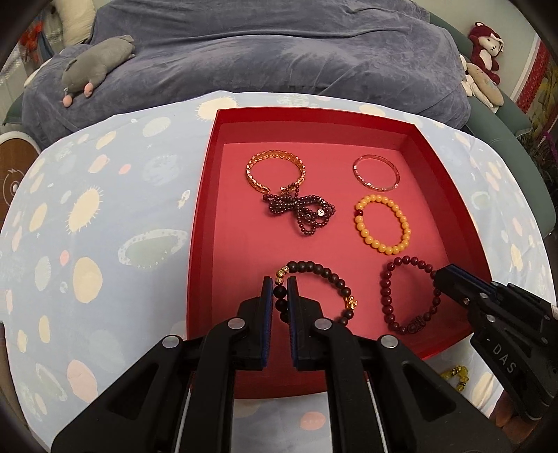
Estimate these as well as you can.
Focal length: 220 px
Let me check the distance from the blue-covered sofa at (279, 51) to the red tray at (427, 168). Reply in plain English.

Best guess: 67.3 centimeters.

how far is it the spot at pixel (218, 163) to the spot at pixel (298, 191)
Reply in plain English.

About 8.3 centimeters, straight-line.

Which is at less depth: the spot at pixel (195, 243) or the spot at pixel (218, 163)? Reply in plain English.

Pretty sure it's the spot at pixel (195, 243).

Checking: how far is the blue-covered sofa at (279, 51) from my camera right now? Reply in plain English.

About 56.4 centimeters from the camera.

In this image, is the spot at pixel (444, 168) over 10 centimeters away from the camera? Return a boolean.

True

